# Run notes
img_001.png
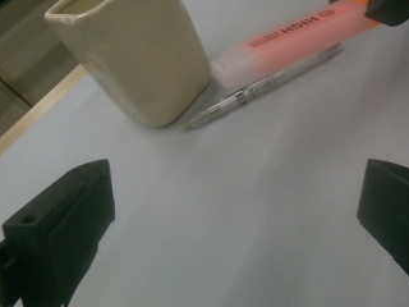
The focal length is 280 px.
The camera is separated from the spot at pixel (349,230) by 14 cm.
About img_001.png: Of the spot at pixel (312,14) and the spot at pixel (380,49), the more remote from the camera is the spot at pixel (380,49).
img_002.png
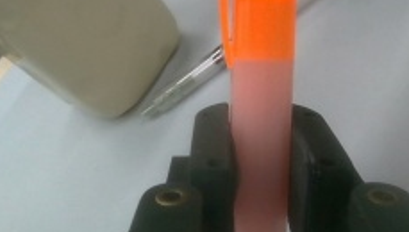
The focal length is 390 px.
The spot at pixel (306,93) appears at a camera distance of 19 cm.
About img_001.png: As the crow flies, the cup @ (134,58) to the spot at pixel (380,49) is 19 cm.
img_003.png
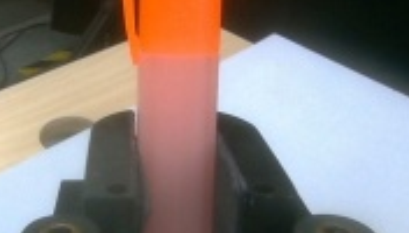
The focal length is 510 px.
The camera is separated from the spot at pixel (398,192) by 37 cm.
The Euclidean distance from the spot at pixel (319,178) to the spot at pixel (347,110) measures 10 cm.
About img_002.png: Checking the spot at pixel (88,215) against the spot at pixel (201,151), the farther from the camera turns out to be the spot at pixel (88,215).
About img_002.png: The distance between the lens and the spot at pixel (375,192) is 7 cm.
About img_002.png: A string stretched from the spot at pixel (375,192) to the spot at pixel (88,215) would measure 18 cm.
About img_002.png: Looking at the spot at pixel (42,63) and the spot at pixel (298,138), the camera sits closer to the spot at pixel (298,138).
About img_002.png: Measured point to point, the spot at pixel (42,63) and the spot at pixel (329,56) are 15 cm apart.
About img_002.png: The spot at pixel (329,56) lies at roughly 19 cm from the camera.
